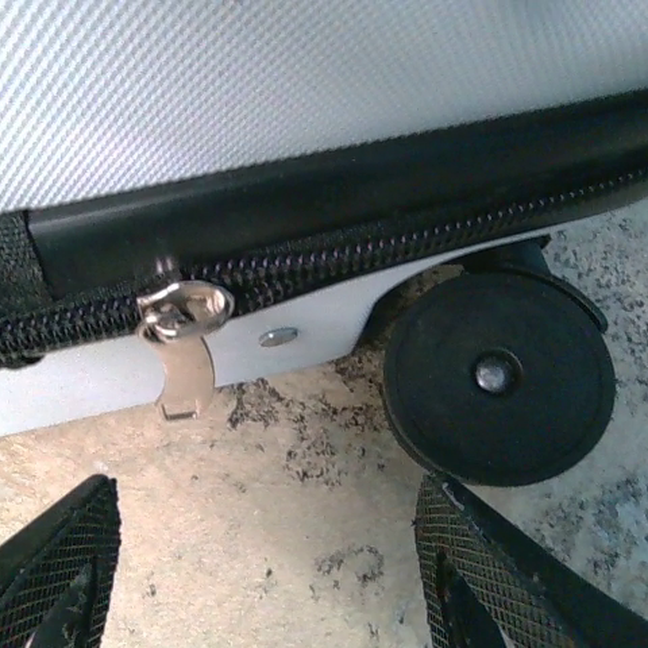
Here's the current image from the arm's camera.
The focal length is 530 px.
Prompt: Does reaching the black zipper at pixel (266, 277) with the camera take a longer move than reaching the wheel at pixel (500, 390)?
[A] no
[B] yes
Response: [A]

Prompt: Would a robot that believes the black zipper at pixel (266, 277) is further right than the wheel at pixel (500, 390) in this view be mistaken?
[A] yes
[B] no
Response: [A]

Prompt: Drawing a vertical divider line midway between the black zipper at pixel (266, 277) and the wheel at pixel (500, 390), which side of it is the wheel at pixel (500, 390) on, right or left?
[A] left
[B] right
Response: [B]

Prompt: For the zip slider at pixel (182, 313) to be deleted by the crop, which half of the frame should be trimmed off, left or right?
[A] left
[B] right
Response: [A]

